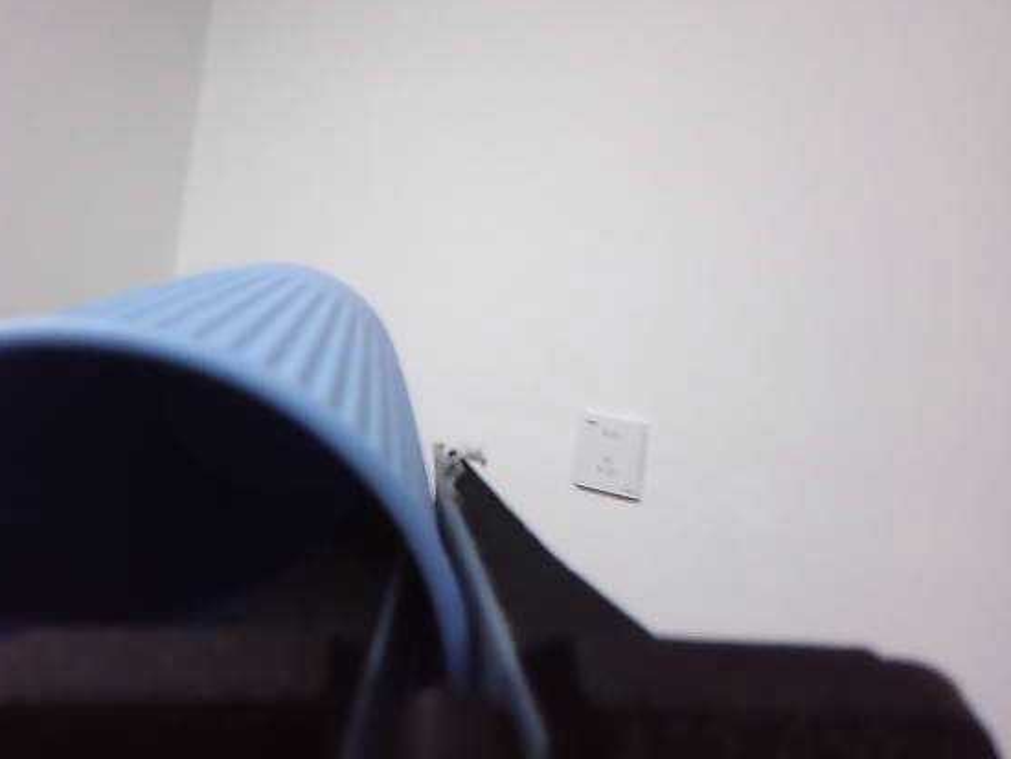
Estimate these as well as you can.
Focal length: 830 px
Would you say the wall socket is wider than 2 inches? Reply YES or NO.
YES.
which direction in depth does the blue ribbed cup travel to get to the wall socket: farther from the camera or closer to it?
Farther.
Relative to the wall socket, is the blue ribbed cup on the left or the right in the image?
Left.
